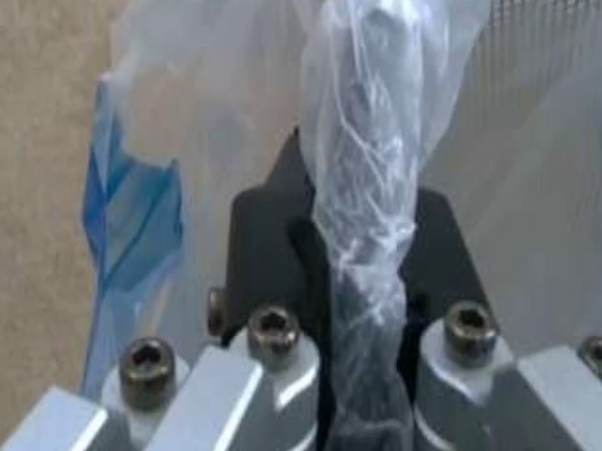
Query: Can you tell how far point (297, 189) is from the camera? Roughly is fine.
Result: About 5 inches.
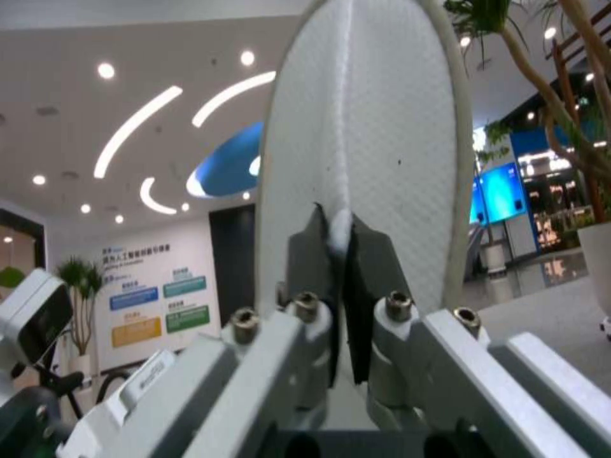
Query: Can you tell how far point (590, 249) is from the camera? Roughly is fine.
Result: About 58 inches.
